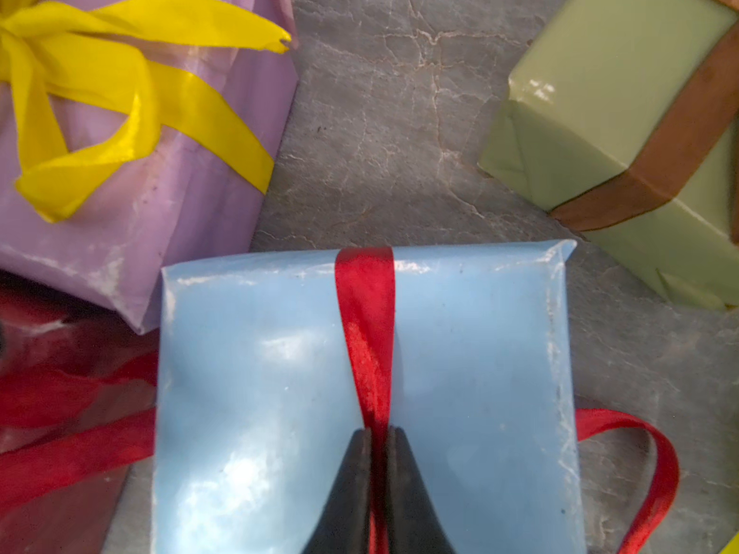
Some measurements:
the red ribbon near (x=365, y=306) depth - 4 inches
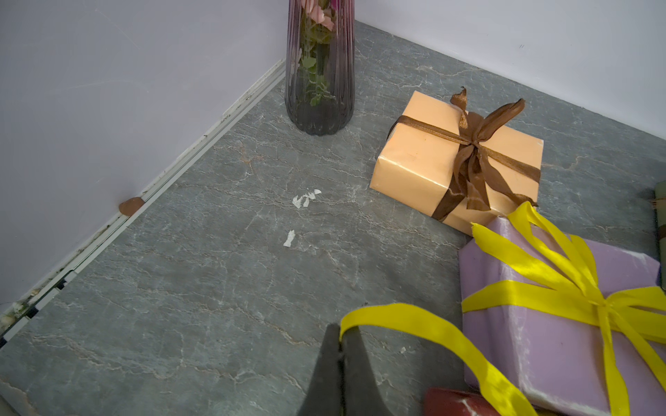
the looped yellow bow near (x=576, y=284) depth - 7 inches
